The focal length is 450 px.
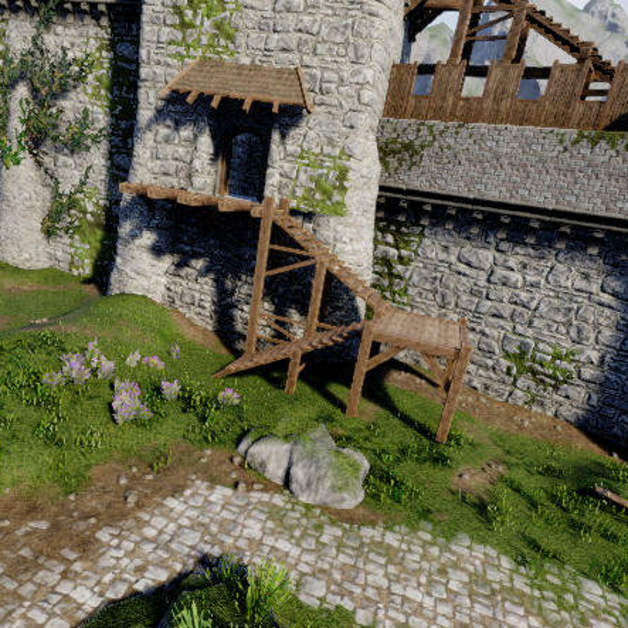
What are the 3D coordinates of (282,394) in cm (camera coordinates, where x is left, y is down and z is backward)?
(114, 292, -1594)

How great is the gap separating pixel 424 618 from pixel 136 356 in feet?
38.7

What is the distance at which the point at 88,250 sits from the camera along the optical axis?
25.0 metres

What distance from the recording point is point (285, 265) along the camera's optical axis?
61.6 ft

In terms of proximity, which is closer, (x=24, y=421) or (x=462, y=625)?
(x=462, y=625)

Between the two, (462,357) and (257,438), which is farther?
(462,357)

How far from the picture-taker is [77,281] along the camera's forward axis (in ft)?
81.0

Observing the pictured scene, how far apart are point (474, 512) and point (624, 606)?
3.35 m

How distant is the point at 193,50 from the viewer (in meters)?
18.2

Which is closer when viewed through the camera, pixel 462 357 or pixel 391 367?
pixel 462 357

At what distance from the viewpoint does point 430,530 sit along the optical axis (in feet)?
34.7

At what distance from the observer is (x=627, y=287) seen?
16042 millimetres

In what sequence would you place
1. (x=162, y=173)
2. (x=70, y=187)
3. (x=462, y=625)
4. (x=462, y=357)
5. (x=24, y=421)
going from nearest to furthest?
(x=462, y=625), (x=24, y=421), (x=462, y=357), (x=162, y=173), (x=70, y=187)

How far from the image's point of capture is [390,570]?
927 centimetres

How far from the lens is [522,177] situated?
55.1ft

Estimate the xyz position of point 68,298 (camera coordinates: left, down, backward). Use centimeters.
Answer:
(1248, -73, -2252)

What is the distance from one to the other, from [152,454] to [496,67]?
57.9 ft

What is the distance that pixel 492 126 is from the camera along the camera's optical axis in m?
17.1

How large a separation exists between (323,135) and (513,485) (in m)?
13.6

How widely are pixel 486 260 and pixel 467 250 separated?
0.86m

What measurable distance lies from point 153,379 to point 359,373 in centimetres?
704

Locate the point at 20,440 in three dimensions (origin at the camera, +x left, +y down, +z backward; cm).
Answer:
(704, 304, -1038)

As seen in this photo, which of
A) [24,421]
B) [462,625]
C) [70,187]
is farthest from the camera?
[70,187]
